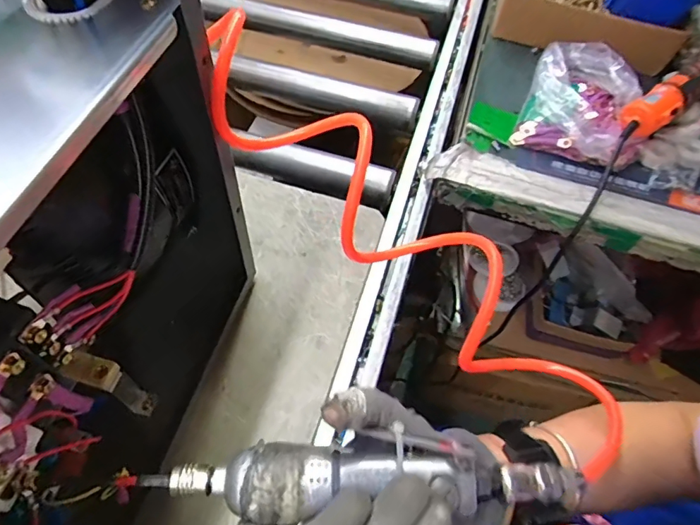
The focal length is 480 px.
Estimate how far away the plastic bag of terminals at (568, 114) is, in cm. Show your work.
Endpoints: (508, 140), (644, 140)
True size: about 17.7 cm
Size in the image = 644 - 508 = 136 px
Distance from the camera = focal length * true size / size in the image = 480 * 17.7 / 136 = 62.5 cm
